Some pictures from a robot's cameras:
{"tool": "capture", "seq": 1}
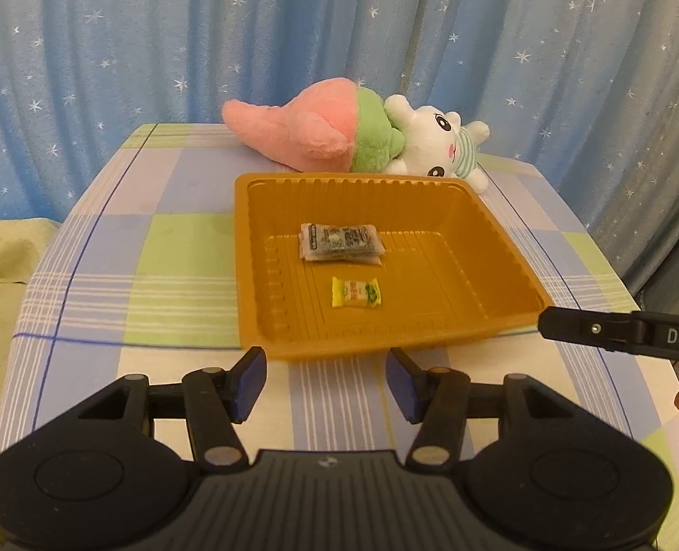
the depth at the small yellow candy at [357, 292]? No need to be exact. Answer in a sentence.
As far as I can tell, the small yellow candy at [357, 292] is 33 centimetres from the camera.

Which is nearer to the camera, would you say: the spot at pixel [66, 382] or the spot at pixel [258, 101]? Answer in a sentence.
The nearer to the camera, of the spot at pixel [66, 382] and the spot at pixel [258, 101], is the spot at pixel [66, 382].

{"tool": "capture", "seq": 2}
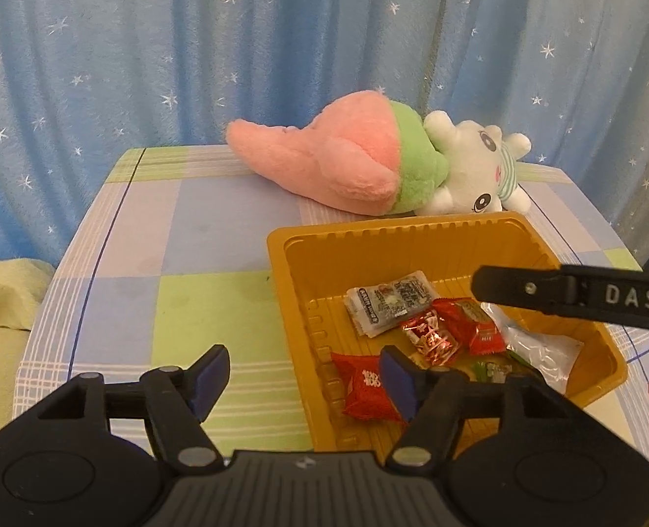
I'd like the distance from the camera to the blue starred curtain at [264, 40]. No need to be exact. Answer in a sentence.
The camera is separated from the blue starred curtain at [264, 40] by 48 centimetres.

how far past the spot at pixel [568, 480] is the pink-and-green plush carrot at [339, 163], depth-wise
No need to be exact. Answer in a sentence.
The range offset of the pink-and-green plush carrot at [339, 163] beyond the spot at pixel [568, 480] is 28 centimetres.

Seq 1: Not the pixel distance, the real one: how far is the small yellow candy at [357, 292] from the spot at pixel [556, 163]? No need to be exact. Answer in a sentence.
As the crow flies, the small yellow candy at [357, 292] to the spot at pixel [556, 163] is 81 centimetres.

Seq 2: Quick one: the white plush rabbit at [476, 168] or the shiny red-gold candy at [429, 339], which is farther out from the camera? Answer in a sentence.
From the camera's viewpoint, the farther of the shiny red-gold candy at [429, 339] and the white plush rabbit at [476, 168] is the white plush rabbit.

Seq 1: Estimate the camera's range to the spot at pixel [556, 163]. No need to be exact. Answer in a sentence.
In camera coordinates, the spot at pixel [556, 163] has a depth of 80 centimetres.

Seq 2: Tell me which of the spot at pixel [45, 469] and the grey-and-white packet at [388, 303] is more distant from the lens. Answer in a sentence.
Between the grey-and-white packet at [388, 303] and the spot at pixel [45, 469], the one that lies farther from the camera is the grey-and-white packet at [388, 303].

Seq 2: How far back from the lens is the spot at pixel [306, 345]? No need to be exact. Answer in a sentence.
The image puts the spot at pixel [306, 345] at a depth of 23 centimetres.

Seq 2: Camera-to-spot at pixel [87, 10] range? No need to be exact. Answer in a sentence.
The spot at pixel [87, 10] is at a depth of 35 centimetres.

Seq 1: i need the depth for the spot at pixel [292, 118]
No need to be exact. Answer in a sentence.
The spot at pixel [292, 118] sits 40 centimetres from the camera.

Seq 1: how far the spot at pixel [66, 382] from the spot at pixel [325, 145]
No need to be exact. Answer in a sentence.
The vector from the spot at pixel [66, 382] to the spot at pixel [325, 145] has a length of 35 centimetres.

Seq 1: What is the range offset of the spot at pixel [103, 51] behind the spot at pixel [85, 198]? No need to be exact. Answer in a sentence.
Along the optical axis, the spot at pixel [103, 51] is offset behind the spot at pixel [85, 198] by 7 centimetres.

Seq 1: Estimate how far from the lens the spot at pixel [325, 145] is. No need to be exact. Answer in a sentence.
The camera is separated from the spot at pixel [325, 145] by 36 centimetres.

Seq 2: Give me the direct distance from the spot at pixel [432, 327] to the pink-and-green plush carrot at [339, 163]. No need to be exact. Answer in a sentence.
The segment joining the spot at pixel [432, 327] and the pink-and-green plush carrot at [339, 163] has a length of 17 centimetres.

